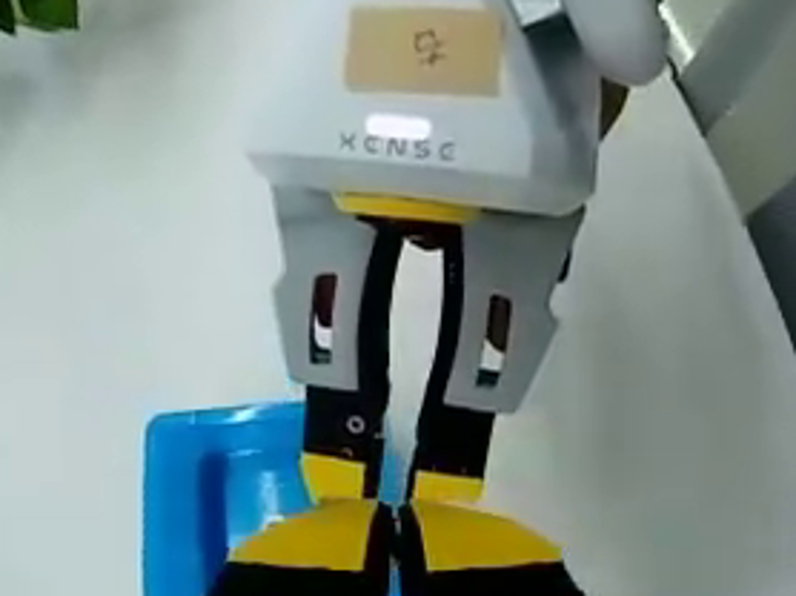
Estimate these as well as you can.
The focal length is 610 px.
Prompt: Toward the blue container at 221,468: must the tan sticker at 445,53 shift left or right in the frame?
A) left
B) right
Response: A

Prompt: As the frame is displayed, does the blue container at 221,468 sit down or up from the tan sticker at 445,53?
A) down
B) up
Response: A

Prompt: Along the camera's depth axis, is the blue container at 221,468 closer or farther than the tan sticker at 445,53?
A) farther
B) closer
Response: A

